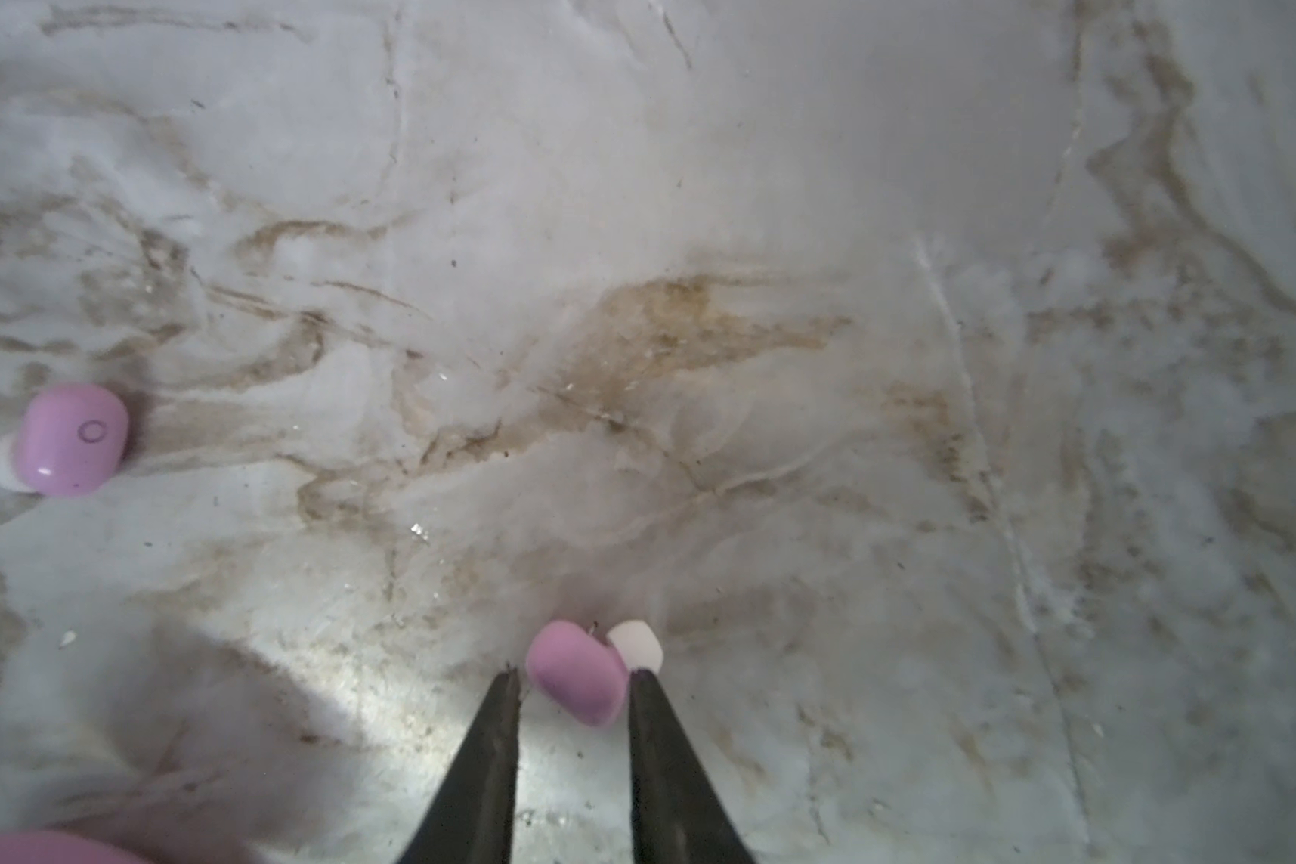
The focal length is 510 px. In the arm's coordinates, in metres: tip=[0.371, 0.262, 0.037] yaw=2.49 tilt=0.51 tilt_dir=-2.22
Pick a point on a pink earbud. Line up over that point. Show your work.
Pink earbud: pixel (579, 684)
Spot straight below the gripper: (569, 681)
Error right in the image ≈ 0.001 m
Error up in the image ≈ 0.000 m
Image right, in the arm's axes = (cos(yaw), sin(yaw)) = (cos(2.49), sin(2.49)) = (-0.795, 0.606)
Image up, in the arm's axes = (-sin(yaw), cos(yaw)) = (-0.606, -0.795)
Move = error right * image right + error up * image up = 0.001 * (-0.795, 0.606) + 0.000 * (-0.606, -0.795) = (-0.001, 0.001) m
Goal = tip + move = (0.371, 0.262) + (-0.001, 0.001) = (0.370, 0.263) m
Length of the move = sqrt((-0.001)^2 + 0.001^2) = 0.001 m
Lined up before the move (within 0.02 m)? 0.001 < 0.02, so yes
